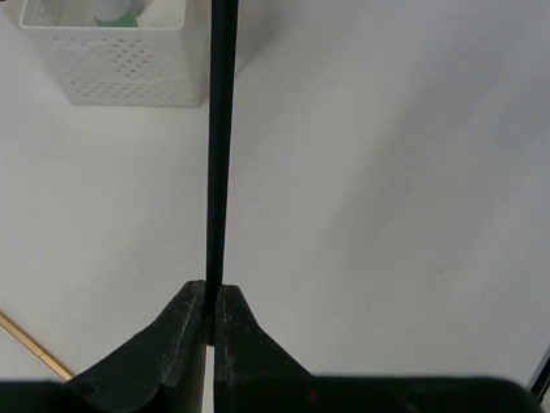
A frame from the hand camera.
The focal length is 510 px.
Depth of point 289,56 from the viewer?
Depth: 18.4in.
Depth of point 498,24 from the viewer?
Depth: 19.1in.
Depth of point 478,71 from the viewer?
Depth: 18.4in.
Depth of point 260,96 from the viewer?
Depth: 17.8in.
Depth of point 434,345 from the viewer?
Depth: 14.9in.
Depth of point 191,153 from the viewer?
Depth: 16.9in.
